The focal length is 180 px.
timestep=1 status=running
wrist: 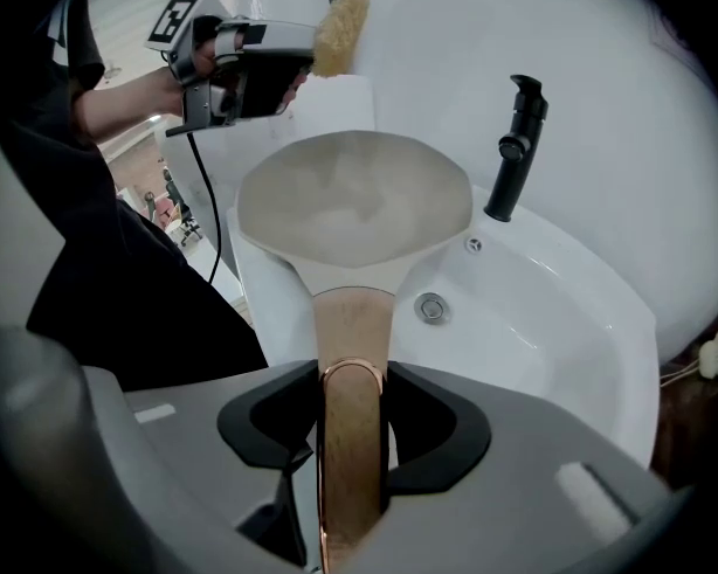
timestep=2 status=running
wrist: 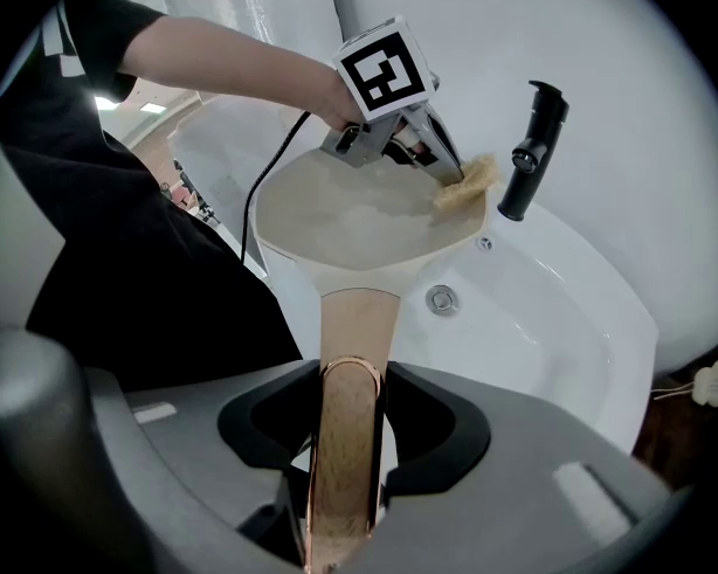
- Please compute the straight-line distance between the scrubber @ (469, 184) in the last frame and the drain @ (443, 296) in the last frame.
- 17.2 cm
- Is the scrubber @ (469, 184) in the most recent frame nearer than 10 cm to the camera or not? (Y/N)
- N
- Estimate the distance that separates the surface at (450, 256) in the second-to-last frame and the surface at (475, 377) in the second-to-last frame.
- 17.6 cm
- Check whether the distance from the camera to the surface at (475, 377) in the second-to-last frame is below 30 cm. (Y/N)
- Y
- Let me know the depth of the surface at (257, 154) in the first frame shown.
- 28.1 cm
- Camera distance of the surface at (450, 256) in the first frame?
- 25.9 cm
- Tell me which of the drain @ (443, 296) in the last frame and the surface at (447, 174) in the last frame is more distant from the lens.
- the drain @ (443, 296) in the last frame
